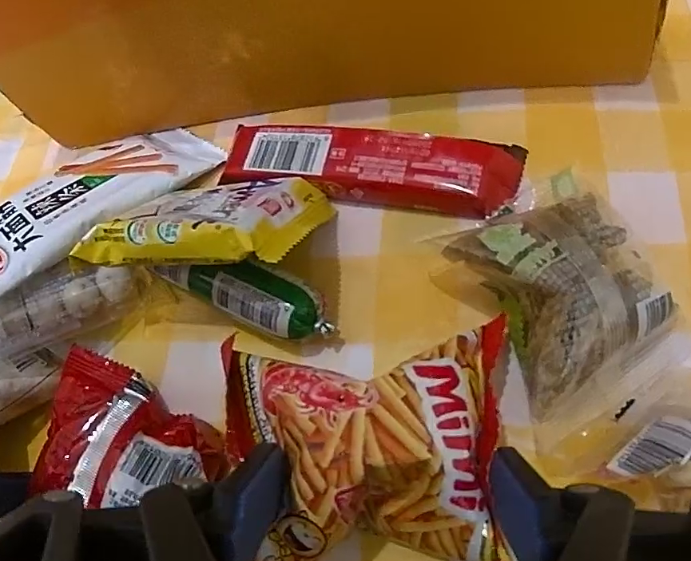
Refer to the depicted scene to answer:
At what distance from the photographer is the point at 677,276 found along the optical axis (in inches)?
7.09

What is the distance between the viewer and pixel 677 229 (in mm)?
186

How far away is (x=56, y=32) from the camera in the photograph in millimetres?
210

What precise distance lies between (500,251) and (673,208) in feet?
0.261

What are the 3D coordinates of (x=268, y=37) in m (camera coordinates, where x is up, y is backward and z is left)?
(0.093, -0.215, 0.031)

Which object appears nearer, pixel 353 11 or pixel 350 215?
pixel 353 11

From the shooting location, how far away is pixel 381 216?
0.220 meters

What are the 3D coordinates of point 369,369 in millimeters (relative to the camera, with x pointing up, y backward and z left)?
(-30, -200, -8)

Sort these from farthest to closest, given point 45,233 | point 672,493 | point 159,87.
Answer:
1. point 159,87
2. point 45,233
3. point 672,493

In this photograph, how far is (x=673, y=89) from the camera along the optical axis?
0.209 m

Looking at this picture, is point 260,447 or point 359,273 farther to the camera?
point 359,273

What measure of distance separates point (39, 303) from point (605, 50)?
236mm

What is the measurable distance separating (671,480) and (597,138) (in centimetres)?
13.4

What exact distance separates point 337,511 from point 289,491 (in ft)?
0.040

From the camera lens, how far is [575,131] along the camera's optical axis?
213 millimetres

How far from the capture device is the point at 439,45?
0.696ft

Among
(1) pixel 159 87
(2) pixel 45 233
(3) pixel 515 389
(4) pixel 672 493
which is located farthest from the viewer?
(1) pixel 159 87

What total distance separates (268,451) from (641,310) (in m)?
0.108

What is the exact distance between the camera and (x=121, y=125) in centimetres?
27.0

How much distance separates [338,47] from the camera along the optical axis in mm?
218

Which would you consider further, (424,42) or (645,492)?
(424,42)

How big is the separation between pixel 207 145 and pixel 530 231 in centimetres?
15.7

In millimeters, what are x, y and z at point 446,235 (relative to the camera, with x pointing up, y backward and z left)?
(16, -211, -36)
